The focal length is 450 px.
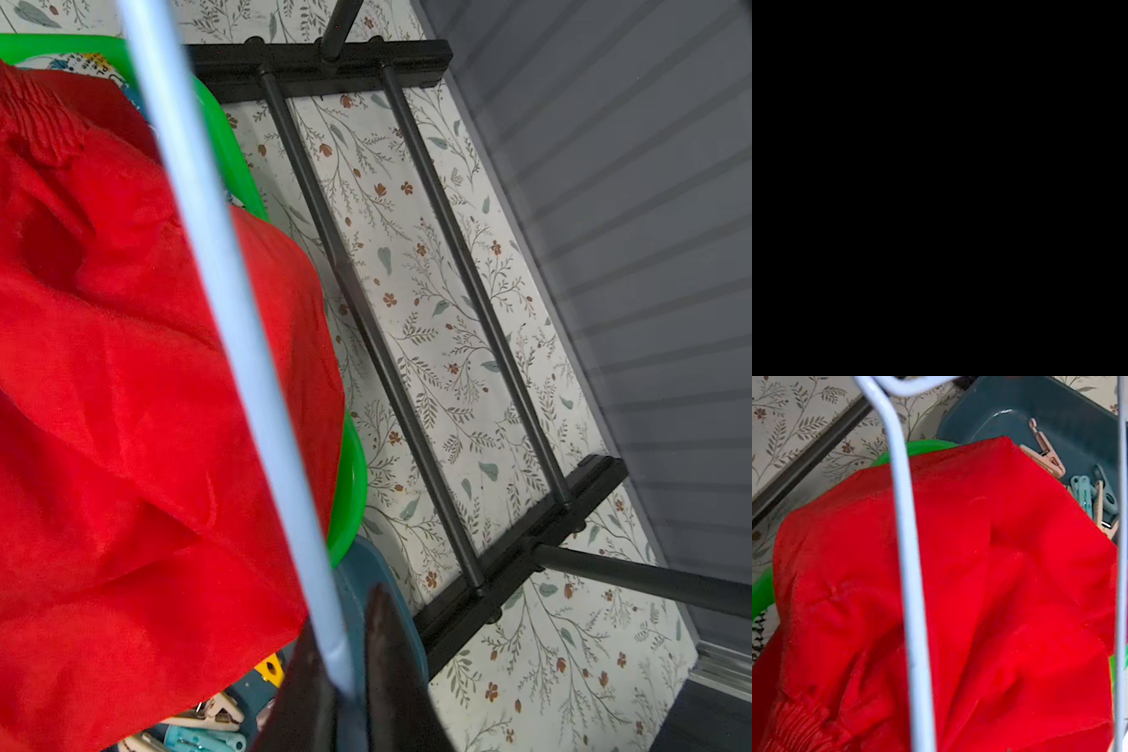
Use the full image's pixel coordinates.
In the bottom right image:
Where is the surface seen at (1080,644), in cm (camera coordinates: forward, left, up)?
(28.8, -9.0, -4.7)

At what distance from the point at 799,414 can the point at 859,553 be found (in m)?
0.350

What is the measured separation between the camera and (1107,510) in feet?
1.616

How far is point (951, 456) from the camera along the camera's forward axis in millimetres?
328

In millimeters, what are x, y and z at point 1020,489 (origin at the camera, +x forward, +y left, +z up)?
(356, -65, 56)

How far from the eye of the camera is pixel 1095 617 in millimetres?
318

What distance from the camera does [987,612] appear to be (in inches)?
10.45

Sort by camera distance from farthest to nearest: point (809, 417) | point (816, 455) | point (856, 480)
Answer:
point (809, 417) → point (816, 455) → point (856, 480)

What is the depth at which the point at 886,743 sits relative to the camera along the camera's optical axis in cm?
21.1

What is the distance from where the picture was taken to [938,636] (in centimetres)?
22.2

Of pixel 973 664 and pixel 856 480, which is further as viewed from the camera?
pixel 856 480

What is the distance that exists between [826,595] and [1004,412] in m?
0.378

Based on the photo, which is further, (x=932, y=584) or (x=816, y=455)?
(x=816, y=455)

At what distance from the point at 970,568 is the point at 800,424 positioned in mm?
374

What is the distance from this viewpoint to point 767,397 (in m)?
0.546

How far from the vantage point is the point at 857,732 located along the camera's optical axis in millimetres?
225

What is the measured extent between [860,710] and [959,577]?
0.077 meters

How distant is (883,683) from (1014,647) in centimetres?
7.6

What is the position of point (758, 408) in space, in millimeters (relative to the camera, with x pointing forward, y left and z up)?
(540, 213, 174)

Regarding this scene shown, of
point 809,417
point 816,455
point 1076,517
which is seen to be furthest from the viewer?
point 809,417

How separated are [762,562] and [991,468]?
27.8cm

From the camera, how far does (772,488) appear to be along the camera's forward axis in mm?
479
